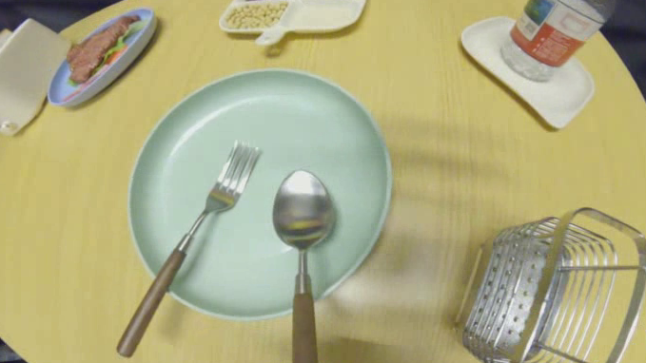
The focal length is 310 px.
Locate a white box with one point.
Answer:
(6, 76)

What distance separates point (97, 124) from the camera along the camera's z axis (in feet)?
0.953

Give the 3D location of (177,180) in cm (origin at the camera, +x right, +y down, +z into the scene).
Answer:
(-12.1, -0.6, 23.8)

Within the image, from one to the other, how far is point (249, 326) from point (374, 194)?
0.141 metres

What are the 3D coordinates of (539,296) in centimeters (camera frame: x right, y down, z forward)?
(9.0, 4.8, 9.4)

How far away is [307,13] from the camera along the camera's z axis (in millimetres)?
292

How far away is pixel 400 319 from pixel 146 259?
195 mm

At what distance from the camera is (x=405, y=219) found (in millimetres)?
210

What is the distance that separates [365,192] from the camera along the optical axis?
209 mm

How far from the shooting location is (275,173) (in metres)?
0.229

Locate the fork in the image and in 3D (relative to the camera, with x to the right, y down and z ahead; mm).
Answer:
(167, 275), at (-104, 67, 176)

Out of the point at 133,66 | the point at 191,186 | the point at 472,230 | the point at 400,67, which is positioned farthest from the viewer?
the point at 133,66

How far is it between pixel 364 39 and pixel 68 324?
471 millimetres

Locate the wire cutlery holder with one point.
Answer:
(557, 302)

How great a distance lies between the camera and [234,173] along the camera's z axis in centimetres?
23.2

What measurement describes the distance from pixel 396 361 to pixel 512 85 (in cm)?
29.3

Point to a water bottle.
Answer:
(557, 17)

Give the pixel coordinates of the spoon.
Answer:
[303,217]

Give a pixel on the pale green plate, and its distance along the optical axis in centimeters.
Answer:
(177,136), 24.7 centimeters

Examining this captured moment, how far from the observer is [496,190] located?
211mm

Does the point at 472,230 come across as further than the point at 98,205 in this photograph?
No

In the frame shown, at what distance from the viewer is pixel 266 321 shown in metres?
0.194

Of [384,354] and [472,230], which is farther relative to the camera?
[472,230]
